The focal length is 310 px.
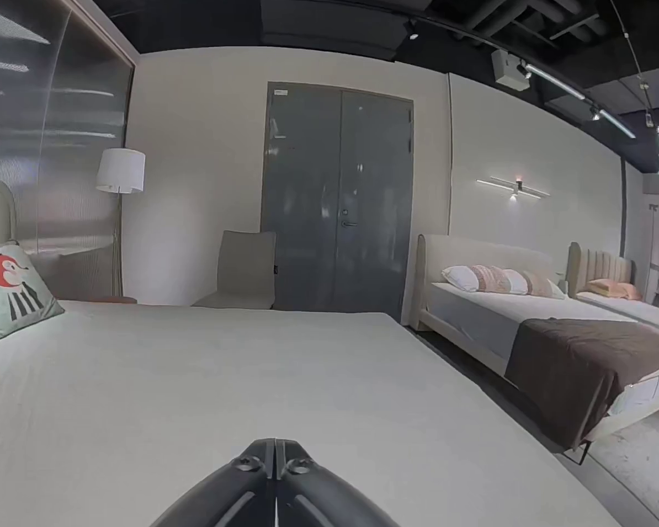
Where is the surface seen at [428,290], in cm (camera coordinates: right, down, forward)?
(94.1, 23.6, 289.1)

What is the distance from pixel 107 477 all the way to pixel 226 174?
2742 millimetres

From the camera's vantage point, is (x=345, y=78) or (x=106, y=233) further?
(x=345, y=78)

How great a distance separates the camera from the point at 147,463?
33.9 centimetres

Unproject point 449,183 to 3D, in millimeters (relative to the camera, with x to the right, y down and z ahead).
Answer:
(1260, -850, 3115)

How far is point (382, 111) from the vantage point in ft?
9.615

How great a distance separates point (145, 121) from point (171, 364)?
2805 mm

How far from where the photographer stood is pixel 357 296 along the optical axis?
3060 mm

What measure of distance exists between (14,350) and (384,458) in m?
1.026

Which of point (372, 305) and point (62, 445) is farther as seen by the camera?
point (372, 305)

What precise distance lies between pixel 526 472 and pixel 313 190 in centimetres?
273.6

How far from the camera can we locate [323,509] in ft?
0.208

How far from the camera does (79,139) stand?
5.799 feet

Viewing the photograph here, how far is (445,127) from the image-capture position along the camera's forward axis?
306.1 centimetres

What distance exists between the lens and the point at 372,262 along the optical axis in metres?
3.051

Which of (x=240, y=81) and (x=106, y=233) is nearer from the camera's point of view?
(x=106, y=233)

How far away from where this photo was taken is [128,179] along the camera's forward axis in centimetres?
190.0

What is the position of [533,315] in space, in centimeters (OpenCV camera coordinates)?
(129.5, 27.6, 170.8)

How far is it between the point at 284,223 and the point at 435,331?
1676 millimetres

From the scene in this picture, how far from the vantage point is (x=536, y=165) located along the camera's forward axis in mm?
3279

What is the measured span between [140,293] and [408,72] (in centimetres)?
352.6

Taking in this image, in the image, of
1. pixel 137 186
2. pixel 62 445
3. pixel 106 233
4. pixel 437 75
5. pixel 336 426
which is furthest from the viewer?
pixel 437 75

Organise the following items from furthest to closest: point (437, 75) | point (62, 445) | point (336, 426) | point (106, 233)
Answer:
point (437, 75) > point (106, 233) > point (336, 426) > point (62, 445)
